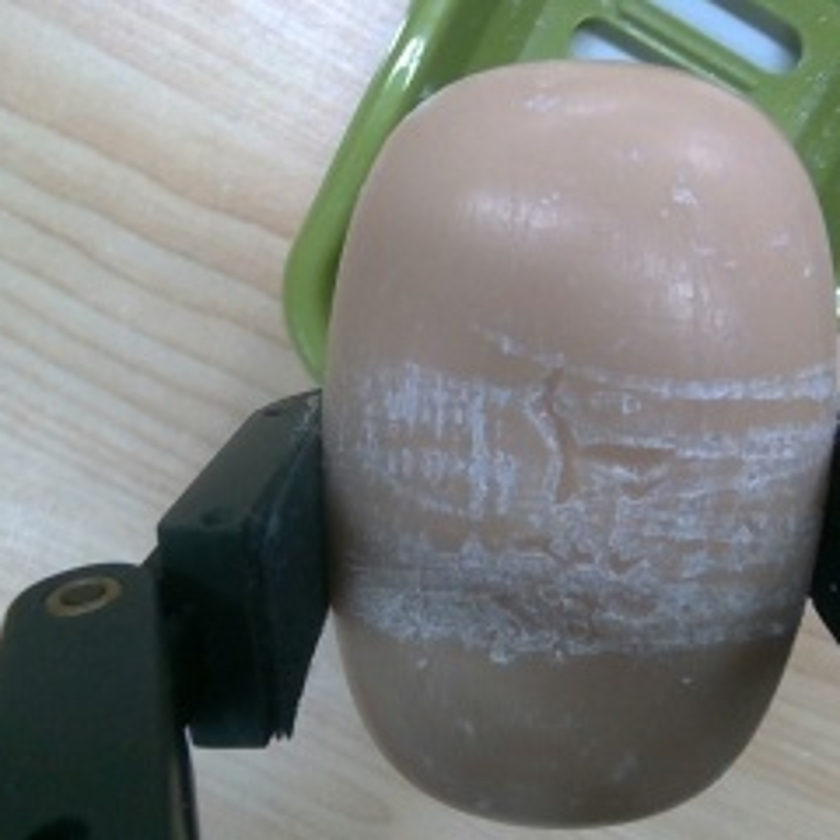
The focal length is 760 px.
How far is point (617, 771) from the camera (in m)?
0.072
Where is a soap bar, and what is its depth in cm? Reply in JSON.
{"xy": [579, 421], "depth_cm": 6.1}
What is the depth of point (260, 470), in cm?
6.9
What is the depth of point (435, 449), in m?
0.063
